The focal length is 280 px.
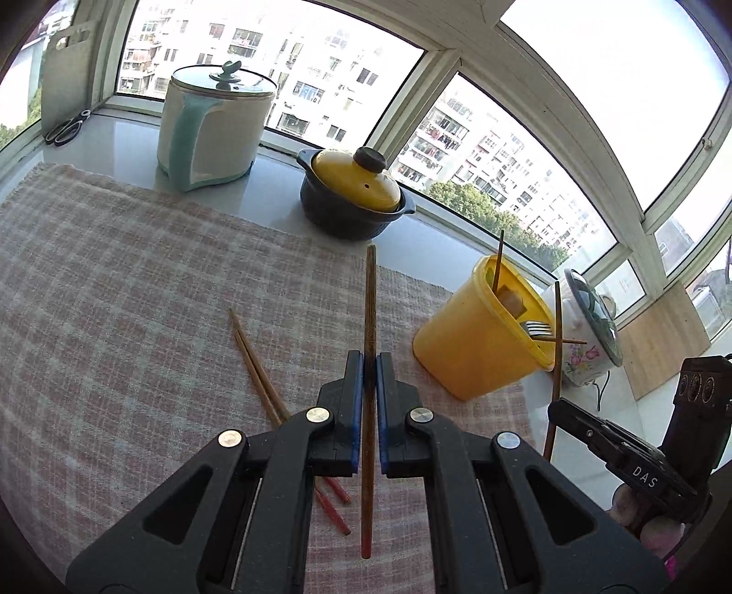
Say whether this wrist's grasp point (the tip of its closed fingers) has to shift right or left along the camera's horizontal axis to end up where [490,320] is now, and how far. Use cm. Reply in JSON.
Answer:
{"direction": "right", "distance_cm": 12.0}

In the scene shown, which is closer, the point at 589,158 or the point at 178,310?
the point at 178,310

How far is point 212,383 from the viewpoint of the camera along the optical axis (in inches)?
8.37

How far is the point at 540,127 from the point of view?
42.3cm

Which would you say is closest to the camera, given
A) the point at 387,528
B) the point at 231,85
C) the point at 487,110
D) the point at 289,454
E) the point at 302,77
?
the point at 289,454

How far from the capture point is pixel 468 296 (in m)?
0.28

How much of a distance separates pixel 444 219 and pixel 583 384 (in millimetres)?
515

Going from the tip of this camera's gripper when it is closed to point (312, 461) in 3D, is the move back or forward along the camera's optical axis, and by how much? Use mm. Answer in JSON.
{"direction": "back", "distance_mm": 66}

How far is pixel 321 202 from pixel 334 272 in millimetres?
98

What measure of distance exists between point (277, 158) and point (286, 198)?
130 millimetres

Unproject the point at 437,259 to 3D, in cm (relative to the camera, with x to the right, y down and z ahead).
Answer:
(13.5, -5.7, 52.9)

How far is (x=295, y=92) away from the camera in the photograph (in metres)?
0.43

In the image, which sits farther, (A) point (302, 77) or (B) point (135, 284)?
(A) point (302, 77)

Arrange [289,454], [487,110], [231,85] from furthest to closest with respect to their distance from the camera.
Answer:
1. [487,110]
2. [231,85]
3. [289,454]

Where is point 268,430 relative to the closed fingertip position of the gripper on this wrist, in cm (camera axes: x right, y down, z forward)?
(-8.6, 8.9, 8.3)

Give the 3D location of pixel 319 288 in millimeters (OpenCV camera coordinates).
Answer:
(-58, 0, 340)

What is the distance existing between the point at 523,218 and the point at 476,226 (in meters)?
0.14

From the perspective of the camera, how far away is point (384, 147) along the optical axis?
49.2 centimetres

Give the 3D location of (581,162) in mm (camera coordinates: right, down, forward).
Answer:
(485, -286, 455)

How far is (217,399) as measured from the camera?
0.21 metres

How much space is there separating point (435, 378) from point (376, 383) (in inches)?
10.21

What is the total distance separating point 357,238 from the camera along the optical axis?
0.42 m

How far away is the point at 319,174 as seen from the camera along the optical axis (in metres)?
0.36

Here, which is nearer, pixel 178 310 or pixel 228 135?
pixel 178 310

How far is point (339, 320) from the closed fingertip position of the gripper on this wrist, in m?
0.20

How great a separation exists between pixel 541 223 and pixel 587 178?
0.21 m

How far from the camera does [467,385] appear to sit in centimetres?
31.5
